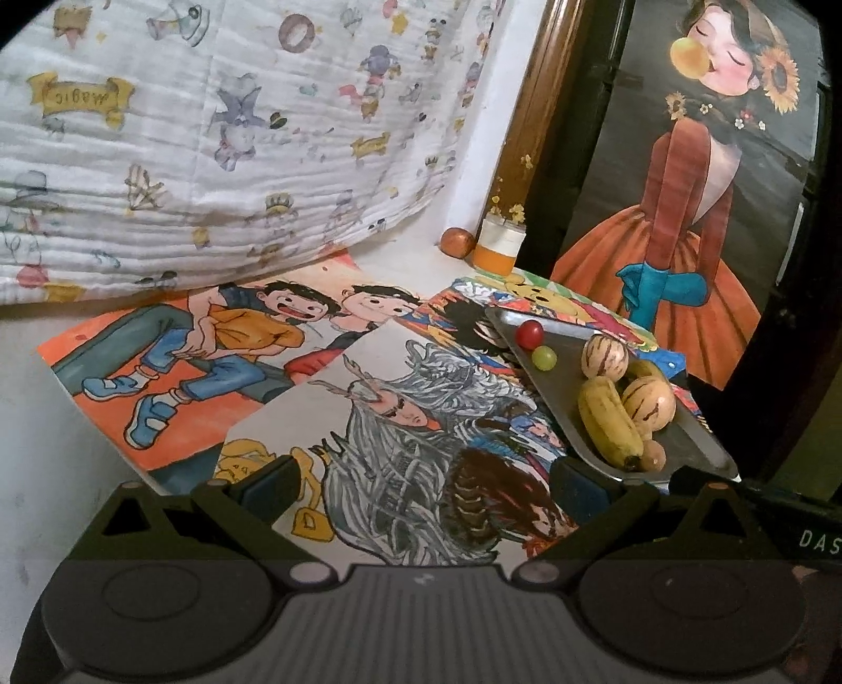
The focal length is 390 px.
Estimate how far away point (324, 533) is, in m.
0.140
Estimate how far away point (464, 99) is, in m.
0.525
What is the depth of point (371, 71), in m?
0.303
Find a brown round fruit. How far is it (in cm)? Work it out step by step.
Position in the image: (457, 243)
Edges: (441, 236), (472, 249)
Size in the image = sqrt((472 - 441)^2 + (249 - 236)^2) = 34 px
True size: about 6.5 cm
Distance = focal length * true size / size in the image = 390 * 6.5 / 34 = 74.6 cm
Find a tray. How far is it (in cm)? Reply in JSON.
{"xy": [688, 445], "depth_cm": 31.4}
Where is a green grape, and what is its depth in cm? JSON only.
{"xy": [545, 359], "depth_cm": 37.0}
